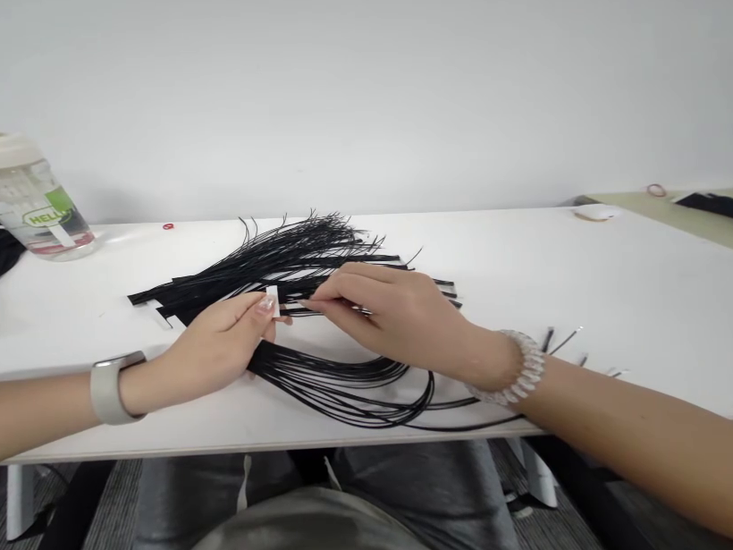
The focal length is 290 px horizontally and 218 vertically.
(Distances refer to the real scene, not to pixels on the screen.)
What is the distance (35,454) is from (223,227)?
37.9 centimetres

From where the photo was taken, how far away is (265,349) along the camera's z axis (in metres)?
0.20

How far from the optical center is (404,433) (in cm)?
21.3

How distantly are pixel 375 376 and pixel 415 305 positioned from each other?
100mm

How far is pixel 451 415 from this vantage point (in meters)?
0.23

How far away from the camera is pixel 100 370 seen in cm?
14.3

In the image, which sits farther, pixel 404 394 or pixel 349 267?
pixel 404 394

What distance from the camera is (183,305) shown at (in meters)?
0.26

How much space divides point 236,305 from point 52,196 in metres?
0.31

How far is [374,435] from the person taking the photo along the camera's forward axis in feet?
0.69

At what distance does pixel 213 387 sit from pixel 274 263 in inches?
8.09

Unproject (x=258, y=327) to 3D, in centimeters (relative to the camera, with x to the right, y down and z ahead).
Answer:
(-7.4, 4.9, 19.3)

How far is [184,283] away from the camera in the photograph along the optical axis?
27.9cm

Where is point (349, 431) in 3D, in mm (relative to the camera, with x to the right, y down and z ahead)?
(-13, 141, 207)

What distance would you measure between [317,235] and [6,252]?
0.42 meters

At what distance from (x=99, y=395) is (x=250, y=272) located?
20.6cm

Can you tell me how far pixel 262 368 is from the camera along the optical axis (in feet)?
0.65

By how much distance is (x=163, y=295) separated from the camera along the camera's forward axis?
0.26 metres

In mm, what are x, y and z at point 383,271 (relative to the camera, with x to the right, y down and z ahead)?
(9, -3, 198)
